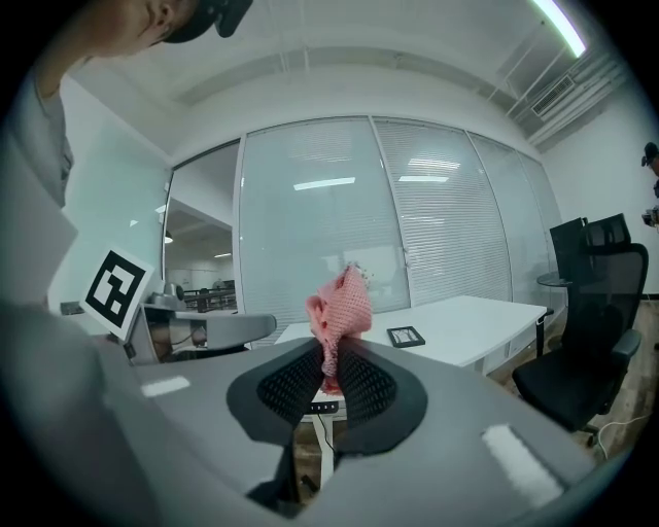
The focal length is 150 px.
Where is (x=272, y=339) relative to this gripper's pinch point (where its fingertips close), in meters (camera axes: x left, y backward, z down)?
(0.360, -0.777, 0.442)

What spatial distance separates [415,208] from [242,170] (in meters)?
1.318

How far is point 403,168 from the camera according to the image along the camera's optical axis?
98.9 centimetres

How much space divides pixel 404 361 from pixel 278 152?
1.381 metres

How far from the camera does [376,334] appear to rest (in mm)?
593

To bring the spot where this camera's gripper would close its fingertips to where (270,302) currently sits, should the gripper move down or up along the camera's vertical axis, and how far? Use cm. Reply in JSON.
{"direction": "down", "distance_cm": 20.8}

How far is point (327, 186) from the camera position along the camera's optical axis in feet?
3.241

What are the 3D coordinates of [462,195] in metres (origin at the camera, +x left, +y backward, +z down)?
(-1.043, -0.957, -0.518)

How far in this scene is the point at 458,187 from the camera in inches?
37.95

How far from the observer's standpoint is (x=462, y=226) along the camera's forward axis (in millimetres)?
933

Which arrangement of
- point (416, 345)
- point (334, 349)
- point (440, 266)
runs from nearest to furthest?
point (334, 349) → point (416, 345) → point (440, 266)

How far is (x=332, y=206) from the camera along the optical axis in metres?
0.973

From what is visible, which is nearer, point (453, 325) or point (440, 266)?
point (453, 325)

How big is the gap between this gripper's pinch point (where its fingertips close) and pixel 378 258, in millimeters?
885

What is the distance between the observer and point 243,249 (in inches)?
37.74

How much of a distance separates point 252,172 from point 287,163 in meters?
0.280

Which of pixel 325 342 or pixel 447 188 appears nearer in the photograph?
pixel 325 342

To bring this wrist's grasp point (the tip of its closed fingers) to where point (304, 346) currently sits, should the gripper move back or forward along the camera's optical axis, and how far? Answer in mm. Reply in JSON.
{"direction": "back", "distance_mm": 18}

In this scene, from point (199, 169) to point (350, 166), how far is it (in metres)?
1.496

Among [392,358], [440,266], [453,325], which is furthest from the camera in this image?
[440,266]

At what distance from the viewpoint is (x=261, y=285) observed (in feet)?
3.065

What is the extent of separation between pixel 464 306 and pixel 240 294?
1.342 m

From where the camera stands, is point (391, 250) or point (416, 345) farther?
point (391, 250)

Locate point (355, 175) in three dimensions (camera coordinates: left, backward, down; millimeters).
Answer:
(-173, -991, -589)

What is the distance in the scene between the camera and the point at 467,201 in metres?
0.950

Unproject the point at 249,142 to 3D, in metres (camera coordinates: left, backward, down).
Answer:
(0.694, -1.055, -1.012)
